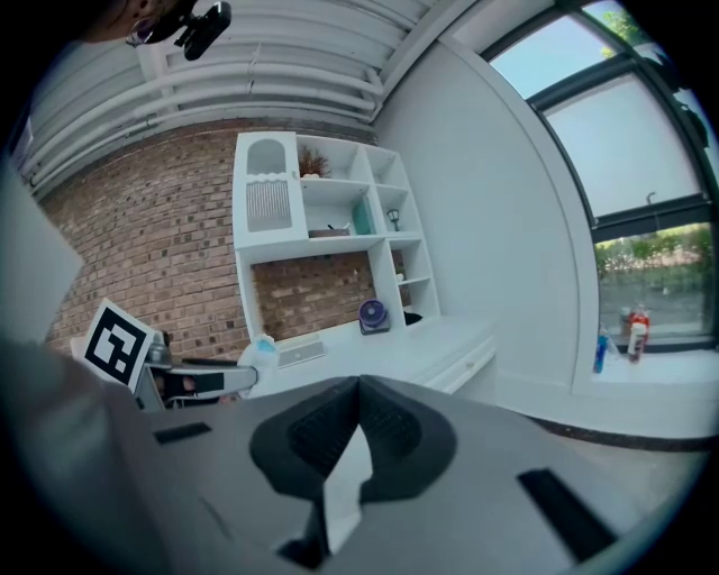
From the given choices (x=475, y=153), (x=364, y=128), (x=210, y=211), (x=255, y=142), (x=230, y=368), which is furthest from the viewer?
(x=364, y=128)

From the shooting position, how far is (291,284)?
0.91 metres

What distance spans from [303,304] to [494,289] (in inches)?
40.58

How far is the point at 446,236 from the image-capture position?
0.92m

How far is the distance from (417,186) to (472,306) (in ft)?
2.70

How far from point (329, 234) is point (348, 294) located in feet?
1.37

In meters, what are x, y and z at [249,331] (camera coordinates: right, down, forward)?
(-0.420, 0.168, 0.554)

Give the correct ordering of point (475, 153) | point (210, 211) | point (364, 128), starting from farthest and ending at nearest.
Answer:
point (364, 128), point (210, 211), point (475, 153)

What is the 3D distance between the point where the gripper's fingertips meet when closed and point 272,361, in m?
0.15

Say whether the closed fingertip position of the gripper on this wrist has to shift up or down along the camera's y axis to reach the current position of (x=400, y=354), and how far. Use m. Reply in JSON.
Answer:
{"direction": "down", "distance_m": 0.192}

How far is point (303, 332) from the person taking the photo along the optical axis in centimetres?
92.0

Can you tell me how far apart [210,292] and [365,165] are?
1.11 meters

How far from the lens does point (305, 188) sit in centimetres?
76.2

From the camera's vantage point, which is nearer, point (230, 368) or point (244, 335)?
point (230, 368)

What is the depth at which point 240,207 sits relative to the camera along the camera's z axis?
56.2 centimetres

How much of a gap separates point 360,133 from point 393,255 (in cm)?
126.9

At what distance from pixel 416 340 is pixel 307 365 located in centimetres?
45.7

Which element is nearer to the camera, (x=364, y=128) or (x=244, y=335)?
(x=244, y=335)

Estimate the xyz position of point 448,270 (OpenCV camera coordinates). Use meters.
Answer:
(0.508, -0.099, 0.939)

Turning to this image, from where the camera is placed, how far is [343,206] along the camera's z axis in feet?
3.37

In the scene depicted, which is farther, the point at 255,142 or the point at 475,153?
the point at 475,153

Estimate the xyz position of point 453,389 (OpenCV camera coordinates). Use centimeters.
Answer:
(31.5, 35.7, 49.8)

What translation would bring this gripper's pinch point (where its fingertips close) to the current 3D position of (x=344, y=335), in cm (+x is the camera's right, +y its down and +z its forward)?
(-9.6, 21.9, 82.0)

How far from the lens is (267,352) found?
0.641 feet

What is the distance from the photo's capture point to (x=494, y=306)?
0.75 m

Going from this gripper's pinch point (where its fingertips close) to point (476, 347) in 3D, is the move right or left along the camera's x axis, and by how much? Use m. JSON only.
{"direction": "right", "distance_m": 0.454}

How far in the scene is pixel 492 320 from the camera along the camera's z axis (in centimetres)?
66.2
